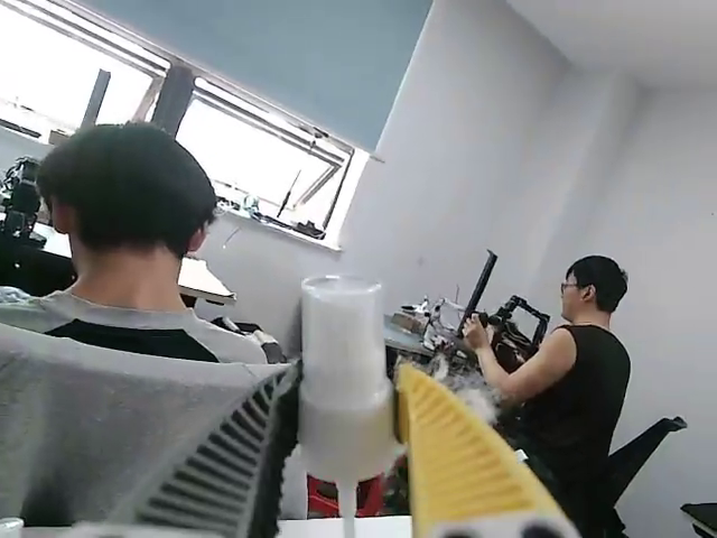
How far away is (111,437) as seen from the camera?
52.7 cm

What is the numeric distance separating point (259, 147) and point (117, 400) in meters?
2.175

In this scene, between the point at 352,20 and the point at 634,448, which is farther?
the point at 352,20

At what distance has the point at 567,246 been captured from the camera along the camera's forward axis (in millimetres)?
3201

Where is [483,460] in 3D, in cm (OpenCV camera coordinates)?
(2.1, 3.3, 8.9)

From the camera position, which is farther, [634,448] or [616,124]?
[616,124]

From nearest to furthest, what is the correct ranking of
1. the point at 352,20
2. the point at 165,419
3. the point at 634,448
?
1. the point at 165,419
2. the point at 634,448
3. the point at 352,20

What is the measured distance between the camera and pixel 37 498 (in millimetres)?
513

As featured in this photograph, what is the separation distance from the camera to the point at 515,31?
9.912 feet

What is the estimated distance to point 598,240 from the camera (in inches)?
122.97

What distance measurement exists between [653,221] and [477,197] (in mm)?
995

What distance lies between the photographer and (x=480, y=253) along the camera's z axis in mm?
3341

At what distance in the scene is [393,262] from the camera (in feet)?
9.984

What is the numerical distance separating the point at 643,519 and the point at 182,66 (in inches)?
119.53

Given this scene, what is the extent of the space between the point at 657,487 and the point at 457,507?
117.36 inches

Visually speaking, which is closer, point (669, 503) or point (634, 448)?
point (634, 448)

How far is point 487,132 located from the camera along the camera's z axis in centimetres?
312.9

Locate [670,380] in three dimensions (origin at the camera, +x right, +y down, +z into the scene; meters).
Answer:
(1.573, 0.568, 2.578)

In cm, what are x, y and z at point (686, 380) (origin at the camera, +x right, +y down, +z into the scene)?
(161.5, 55.5, 251.6)

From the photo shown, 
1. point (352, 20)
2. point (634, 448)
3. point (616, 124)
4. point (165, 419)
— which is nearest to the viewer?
point (165, 419)

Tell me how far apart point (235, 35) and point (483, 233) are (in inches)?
75.59

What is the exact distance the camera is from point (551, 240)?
3.141 meters

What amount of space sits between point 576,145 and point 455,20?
106.9 centimetres
